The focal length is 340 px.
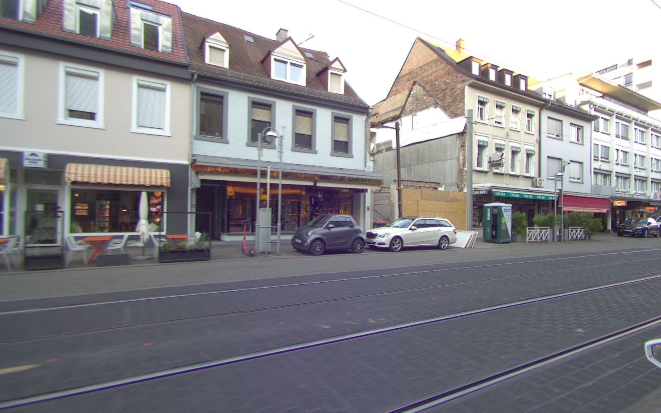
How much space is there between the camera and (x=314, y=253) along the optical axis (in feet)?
41.4

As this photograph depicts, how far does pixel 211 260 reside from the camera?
10470 millimetres

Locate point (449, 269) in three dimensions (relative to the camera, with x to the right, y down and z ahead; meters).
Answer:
(2.94, 1.46, 8.53)

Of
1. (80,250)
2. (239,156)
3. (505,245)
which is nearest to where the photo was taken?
(80,250)

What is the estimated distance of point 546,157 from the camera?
95.1ft

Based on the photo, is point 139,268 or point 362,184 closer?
point 139,268

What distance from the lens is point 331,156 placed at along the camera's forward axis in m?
18.2

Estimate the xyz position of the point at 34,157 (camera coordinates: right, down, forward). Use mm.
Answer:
(-10275, -1703, 11658)

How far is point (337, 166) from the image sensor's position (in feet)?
60.0

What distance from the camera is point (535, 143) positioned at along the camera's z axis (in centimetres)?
2784

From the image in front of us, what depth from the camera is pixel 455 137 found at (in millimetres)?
23790

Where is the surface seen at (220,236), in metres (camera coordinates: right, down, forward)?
(-5.16, 1.24, 15.60)

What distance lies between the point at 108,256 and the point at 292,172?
7.71 metres

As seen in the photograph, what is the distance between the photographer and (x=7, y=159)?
1171 centimetres

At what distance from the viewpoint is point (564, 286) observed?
6632 mm

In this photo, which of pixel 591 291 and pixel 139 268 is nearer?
pixel 591 291

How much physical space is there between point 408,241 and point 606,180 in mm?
31971

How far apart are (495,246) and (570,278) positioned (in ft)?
29.8

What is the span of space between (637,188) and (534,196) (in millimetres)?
22256

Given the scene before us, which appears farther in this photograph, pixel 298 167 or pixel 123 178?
pixel 298 167

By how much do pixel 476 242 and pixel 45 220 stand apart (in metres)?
20.1

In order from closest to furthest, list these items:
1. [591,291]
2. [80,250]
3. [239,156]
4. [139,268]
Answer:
1. [591,291]
2. [139,268]
3. [80,250]
4. [239,156]

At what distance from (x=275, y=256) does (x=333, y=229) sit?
271cm
